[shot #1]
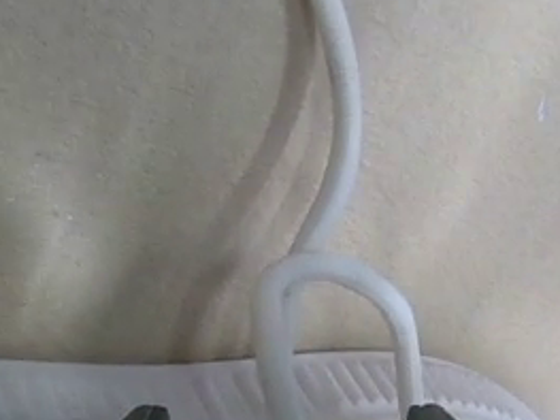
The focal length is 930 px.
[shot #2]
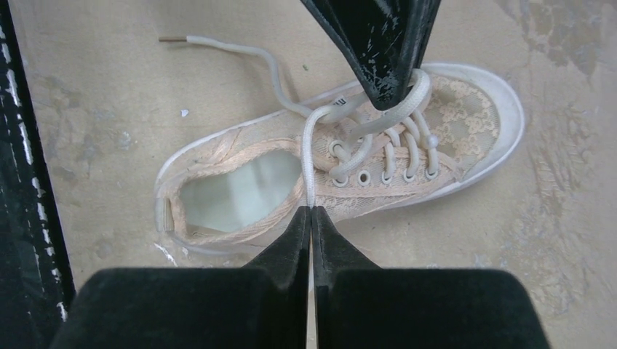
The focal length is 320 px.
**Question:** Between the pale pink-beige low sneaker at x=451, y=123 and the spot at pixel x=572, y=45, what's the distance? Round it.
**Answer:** It's about 16 centimetres.

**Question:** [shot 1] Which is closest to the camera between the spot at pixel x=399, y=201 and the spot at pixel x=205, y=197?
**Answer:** The spot at pixel x=205, y=197 is nearer.

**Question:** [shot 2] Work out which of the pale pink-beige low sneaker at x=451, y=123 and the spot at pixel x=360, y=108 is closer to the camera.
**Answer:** Looks like the spot at pixel x=360, y=108.

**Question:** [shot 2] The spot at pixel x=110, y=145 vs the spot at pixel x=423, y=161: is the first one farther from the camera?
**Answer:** Yes.

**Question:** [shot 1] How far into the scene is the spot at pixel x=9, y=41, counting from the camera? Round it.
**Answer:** Somewhere near 14 centimetres.

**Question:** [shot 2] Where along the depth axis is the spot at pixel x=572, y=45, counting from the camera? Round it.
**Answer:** The depth is 27 centimetres.

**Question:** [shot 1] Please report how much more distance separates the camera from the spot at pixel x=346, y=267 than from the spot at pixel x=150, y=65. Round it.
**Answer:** It's 4 centimetres deeper.

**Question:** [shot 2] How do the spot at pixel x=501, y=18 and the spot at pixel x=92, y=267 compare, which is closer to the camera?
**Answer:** The spot at pixel x=92, y=267.

